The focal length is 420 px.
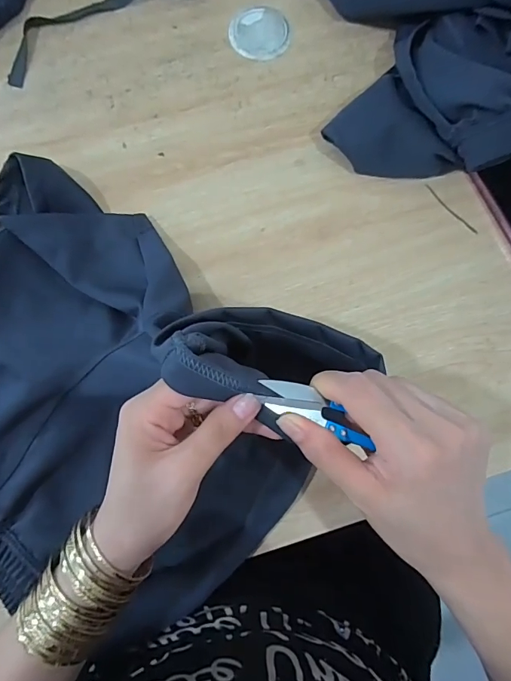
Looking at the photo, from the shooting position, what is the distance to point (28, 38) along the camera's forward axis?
0.43 m

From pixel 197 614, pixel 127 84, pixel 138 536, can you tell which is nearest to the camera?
pixel 138 536

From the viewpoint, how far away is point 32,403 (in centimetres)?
34.3

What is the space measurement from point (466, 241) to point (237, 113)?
264 mm

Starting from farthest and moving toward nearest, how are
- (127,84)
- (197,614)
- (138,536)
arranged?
(127,84)
(197,614)
(138,536)

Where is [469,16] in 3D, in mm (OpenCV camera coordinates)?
(199, -303, 408)

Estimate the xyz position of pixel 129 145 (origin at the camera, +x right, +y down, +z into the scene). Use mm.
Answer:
(-129, -199, 423)

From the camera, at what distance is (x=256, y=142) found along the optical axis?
1.417ft

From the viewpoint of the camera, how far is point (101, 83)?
434 millimetres

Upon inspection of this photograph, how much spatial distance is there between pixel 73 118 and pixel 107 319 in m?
0.23

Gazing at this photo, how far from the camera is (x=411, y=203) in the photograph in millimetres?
431

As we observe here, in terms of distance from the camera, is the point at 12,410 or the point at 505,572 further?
the point at 12,410

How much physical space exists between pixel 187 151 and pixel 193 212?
66mm

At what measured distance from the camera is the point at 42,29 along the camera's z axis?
1.437ft

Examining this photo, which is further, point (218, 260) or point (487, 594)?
point (218, 260)

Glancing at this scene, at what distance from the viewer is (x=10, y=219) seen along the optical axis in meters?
0.38

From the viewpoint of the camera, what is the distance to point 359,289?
0.41 metres

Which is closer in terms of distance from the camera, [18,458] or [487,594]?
[487,594]

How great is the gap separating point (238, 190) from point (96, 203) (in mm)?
139

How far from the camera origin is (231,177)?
42.4cm

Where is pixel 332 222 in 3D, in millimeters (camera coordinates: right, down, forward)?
(75, -117, 422)

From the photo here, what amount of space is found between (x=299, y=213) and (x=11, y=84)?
0.33 m

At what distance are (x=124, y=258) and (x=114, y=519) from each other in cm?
23.1
